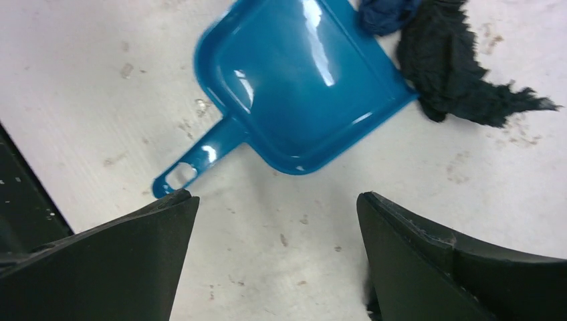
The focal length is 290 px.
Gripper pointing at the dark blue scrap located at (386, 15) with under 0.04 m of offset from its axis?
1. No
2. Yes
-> 1
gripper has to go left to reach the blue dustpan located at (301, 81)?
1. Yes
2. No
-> 2
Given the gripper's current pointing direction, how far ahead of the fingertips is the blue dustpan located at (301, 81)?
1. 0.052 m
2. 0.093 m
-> 2
